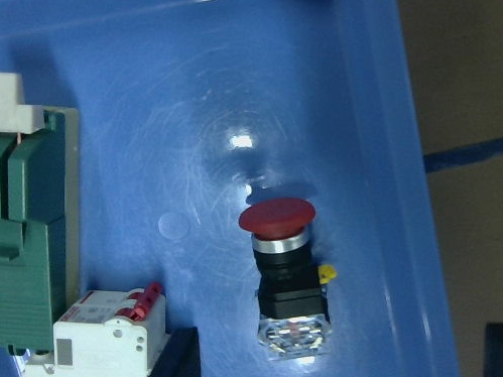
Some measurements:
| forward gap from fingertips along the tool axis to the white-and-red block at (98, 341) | 32 millimeters |
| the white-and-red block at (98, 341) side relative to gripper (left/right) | left |
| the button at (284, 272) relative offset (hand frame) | 20 millimeters to the left / 10 millimeters up / 37 millimeters forward |
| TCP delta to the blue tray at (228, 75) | 44 millimeters to the left / 93 millimeters up / 52 millimeters forward |
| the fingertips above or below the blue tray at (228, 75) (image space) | below |
